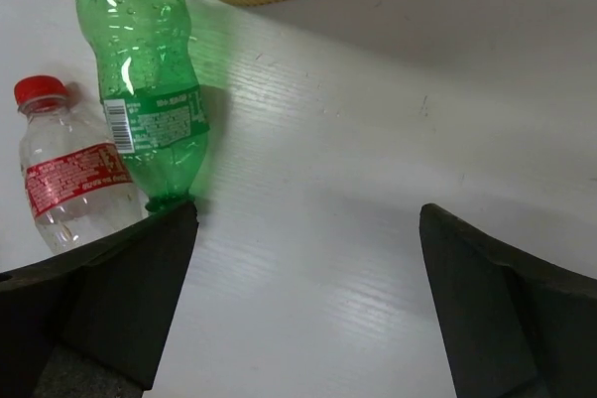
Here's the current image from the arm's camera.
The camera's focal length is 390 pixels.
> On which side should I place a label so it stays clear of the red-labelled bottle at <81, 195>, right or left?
right
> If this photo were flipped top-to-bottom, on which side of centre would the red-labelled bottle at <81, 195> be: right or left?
left
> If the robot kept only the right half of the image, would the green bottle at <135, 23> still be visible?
no
